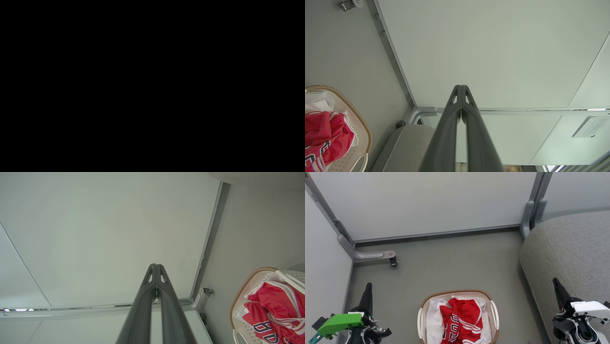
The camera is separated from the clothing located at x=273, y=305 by 30.1 cm.
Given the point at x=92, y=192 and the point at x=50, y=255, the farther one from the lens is the point at x=50, y=255.
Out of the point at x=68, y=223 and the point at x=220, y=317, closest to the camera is the point at x=68, y=223.
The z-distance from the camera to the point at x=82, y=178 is 52.4 cm.
